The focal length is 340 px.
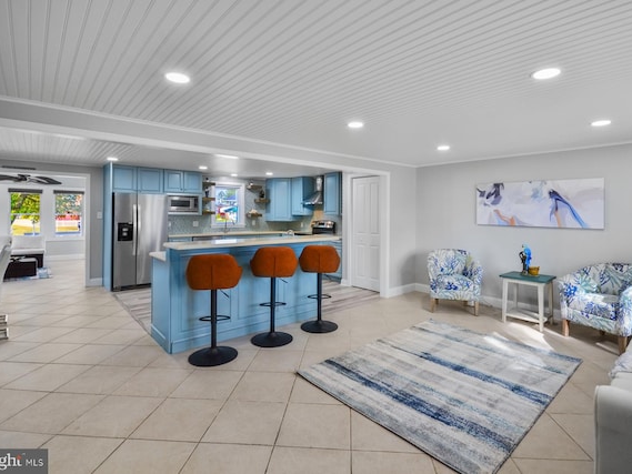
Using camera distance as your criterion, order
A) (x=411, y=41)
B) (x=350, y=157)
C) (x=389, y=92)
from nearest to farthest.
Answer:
(x=411, y=41) → (x=389, y=92) → (x=350, y=157)

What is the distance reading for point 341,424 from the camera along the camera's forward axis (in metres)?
2.22

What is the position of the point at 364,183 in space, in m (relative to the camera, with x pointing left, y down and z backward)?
(-0.89, -0.97, -6.06)

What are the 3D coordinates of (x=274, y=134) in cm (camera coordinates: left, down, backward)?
(46, -117, -385)

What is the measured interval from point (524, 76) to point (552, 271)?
3.37 metres

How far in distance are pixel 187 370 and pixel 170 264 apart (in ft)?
3.30

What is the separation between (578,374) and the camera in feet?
9.42

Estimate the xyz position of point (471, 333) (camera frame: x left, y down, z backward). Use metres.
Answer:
(-1.83, 1.13, -3.87)

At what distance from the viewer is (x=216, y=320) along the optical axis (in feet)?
10.7

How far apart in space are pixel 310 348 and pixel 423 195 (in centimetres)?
368

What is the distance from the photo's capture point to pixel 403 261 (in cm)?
590

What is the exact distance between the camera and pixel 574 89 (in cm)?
233

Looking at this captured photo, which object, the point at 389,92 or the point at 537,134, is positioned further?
the point at 537,134

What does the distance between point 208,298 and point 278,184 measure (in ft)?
15.5

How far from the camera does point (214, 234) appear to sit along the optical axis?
296 inches

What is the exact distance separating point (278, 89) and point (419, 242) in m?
4.34

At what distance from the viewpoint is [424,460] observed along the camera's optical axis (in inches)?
74.4

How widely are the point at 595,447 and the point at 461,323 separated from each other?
113 inches

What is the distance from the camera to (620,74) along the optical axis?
207 centimetres

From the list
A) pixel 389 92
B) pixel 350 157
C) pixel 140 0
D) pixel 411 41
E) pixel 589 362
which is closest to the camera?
pixel 140 0

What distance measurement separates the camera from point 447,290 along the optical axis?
461 cm

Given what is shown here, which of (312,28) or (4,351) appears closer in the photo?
(312,28)

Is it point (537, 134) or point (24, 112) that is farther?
point (537, 134)
